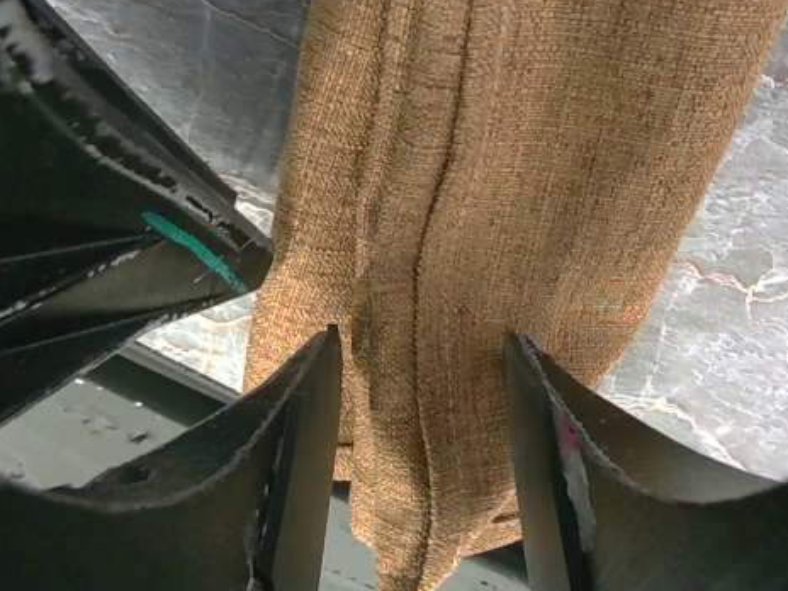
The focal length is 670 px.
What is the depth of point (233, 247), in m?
0.121
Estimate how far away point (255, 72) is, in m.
0.146
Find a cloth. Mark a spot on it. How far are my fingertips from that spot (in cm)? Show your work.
Where the fingertips would meet: at (421, 346), depth ≈ 14.9 cm
Cloth: at (544, 21), depth ≈ 12.2 cm
Forward = object depth − fingertip depth = 12.2 − 14.9 = -2.7 cm
Right of the fingertips ≈ 2.3 cm
Down from the fingertips ≈ -6.3 cm
Straight-line distance = √(forward² + right² + down²) = √((-2.7)² + 2.3² + (-6.3)²) = 7.2 cm
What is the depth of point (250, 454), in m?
0.082
